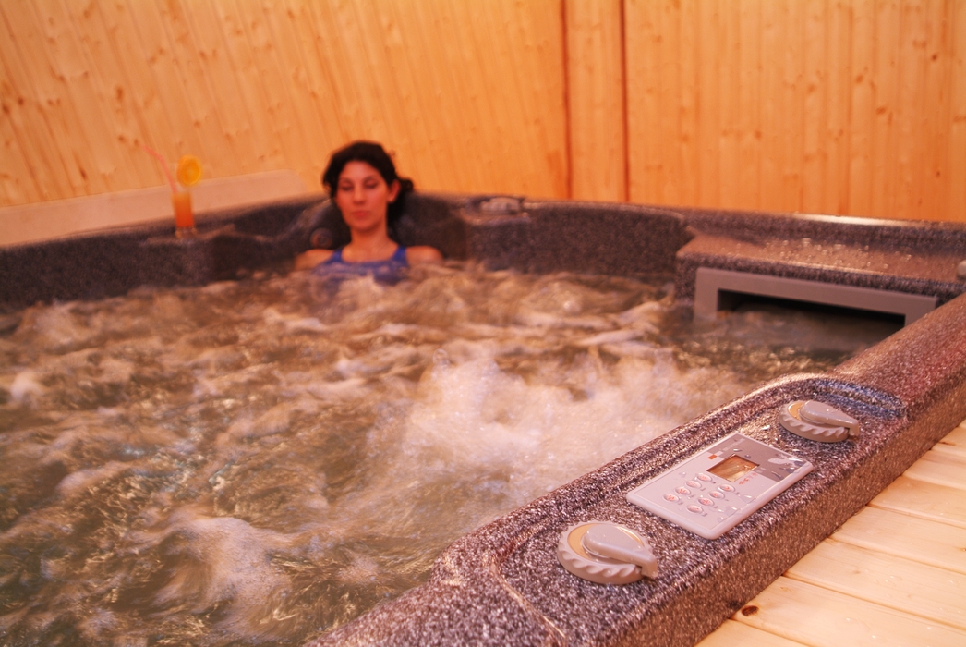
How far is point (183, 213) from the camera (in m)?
2.430
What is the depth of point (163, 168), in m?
2.641
